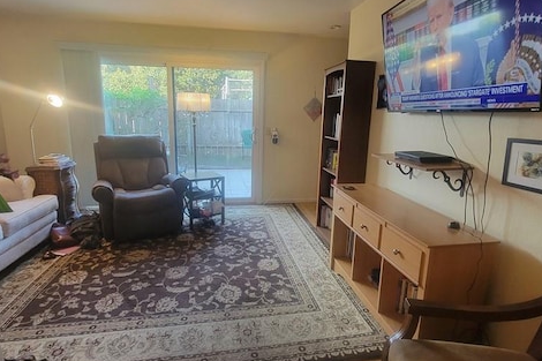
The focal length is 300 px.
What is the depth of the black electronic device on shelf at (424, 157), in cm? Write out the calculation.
Edge pixels: (393, 153), (453, 161)
True size ≈ 33.8 cm
Size in pixels = sqrt((453 - 393)^2 + (161 - 153)^2) = 61 px
Distance from the camera = focal length * true size / size in pixels = 300 * 33.8 / 61 = 166.2 cm
